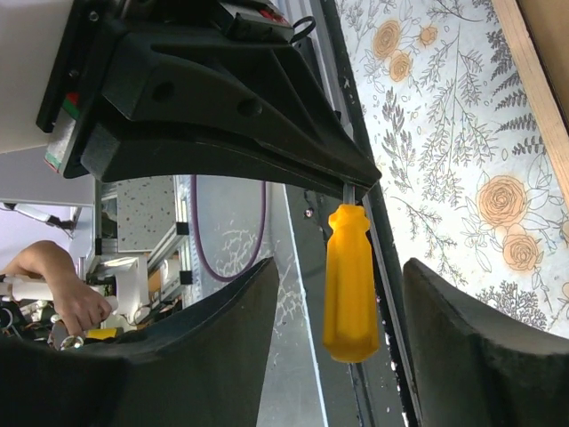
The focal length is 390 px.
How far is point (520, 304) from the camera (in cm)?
27.9
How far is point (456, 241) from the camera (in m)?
0.323
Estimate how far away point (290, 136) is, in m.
0.156
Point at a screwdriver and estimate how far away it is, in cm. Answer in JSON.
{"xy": [352, 331], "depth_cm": 11.7}
